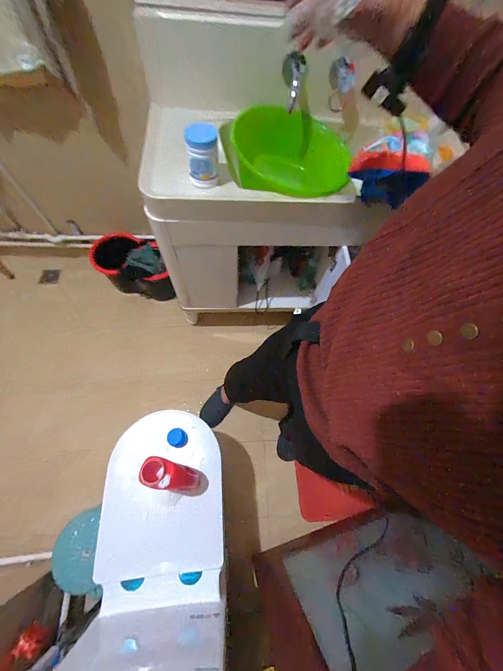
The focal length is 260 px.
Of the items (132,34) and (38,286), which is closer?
(132,34)

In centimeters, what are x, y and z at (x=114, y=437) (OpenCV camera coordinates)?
(-66.1, 49.1, 125.7)

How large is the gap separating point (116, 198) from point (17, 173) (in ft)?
1.19

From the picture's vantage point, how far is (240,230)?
0.79 metres

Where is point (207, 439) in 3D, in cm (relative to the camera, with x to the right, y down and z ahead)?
(-14.1, 33.4, 83.5)

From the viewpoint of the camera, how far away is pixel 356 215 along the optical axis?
2.427ft

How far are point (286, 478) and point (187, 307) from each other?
91.1 cm

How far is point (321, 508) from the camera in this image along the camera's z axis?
1.12 metres

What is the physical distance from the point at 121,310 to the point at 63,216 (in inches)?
20.24

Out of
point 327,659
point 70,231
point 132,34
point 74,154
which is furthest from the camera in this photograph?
point 70,231

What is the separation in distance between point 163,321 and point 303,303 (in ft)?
2.51

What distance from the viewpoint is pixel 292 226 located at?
2.579 feet

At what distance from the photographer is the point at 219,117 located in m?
0.84

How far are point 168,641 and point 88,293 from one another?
1506 mm

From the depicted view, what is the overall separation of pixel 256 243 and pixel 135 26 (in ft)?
2.07

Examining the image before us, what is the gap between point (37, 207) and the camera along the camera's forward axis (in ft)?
3.98

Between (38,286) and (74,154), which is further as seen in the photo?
(38,286)

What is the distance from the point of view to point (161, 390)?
1324 millimetres

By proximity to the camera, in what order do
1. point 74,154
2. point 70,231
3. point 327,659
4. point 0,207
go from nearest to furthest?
point 327,659, point 74,154, point 0,207, point 70,231

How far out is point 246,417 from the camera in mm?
1252

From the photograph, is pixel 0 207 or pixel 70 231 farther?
pixel 70 231

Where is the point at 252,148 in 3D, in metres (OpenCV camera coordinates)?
(0.002, -0.615, 0.858)

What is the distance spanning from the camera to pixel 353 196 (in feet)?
2.38
